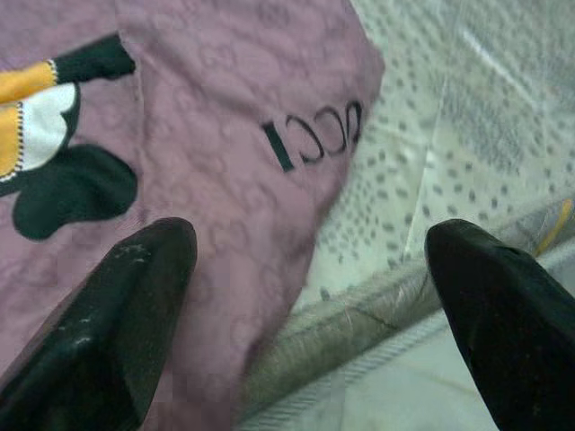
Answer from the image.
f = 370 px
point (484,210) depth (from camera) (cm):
24
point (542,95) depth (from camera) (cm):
32
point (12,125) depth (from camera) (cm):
17
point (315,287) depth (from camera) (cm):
19
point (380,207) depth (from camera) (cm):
23
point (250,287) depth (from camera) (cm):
13
